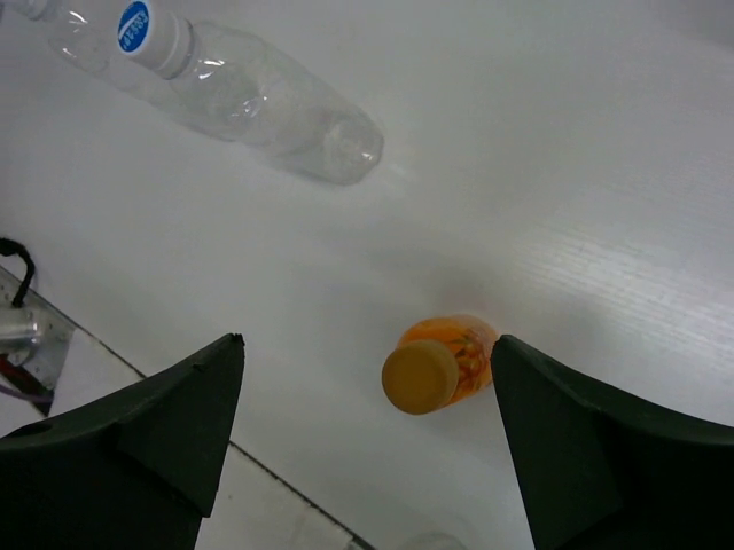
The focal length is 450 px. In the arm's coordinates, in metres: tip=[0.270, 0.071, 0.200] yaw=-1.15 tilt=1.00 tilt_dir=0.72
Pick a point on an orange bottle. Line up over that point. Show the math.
Orange bottle: pixel (437, 367)
Going straight down, the gripper lands at: (467, 332)
Gap right in the image ≈ -0.006 m
Gap up in the image ≈ -0.018 m
Image right, in the arm's axes = (cos(yaw), sin(yaw)) = (cos(-1.15), sin(-1.15)) = (0.408, -0.913)
Image up, in the arm's axes = (-sin(yaw), cos(yaw)) = (0.913, 0.408)
Move = gap right · image right + gap up · image up = -0.006 · (0.408, -0.913) + (-0.018) · (0.913, 0.408) = (-0.019, -0.002) m
New position = tip + move = (0.270, 0.071) + (-0.019, -0.002) = (0.251, 0.069) m
Distance to move = √((-0.019)² + (-0.002)²) = 0.019 m
Lined up before moving (within 0.02 m)? 0.019 < 0.02, so yes
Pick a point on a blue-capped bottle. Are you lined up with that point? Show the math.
Blue-capped bottle: pixel (243, 92)
Going straight down, the gripper lands at: (467, 332)
Gap right in the image ≈ -0.106 m
Gap up in the image ≈ 0.138 m
Image right, in the arm's axes = (cos(yaw), sin(yaw)) = (cos(-1.15), sin(-1.15)) = (0.408, -0.913)
Image up, in the arm's axes = (-sin(yaw), cos(yaw)) = (0.913, 0.408)
Move = gap right · image right + gap up · image up = -0.106 · (0.408, -0.913) + 0.138 · (0.913, 0.408) = (0.083, 0.153) m
New position = tip + move = (0.270, 0.071) + (0.083, 0.153) = (0.353, 0.224) m
Distance to move = √(0.083² + 0.153²) = 0.174 m
Lined up (within 0.02 m)? 0.174 ≥ 0.02, so no
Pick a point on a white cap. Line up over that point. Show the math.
White cap: pixel (154, 37)
Going straight down, the gripper lands at: (467, 332)
Gap right in the image ≈ -0.115 m
Gap up in the image ≈ 0.142 m
Image right, in the arm's axes = (cos(yaw), sin(yaw)) = (cos(-1.15), sin(-1.15)) = (0.408, -0.913)
Image up, in the arm's axes = (-sin(yaw), cos(yaw)) = (0.913, 0.408)
Move = gap right · image right + gap up · image up = -0.115 · (0.408, -0.913) + 0.142 · (0.913, 0.408) = (0.083, 0.163) m
New position = tip + move = (0.270, 0.071) + (0.083, 0.163) = (0.353, 0.234) m
Distance to move = √(0.083² + 0.163²) = 0.183 m
Lined up before moving (within 0.02 m)? 0.183 ≥ 0.02, so no
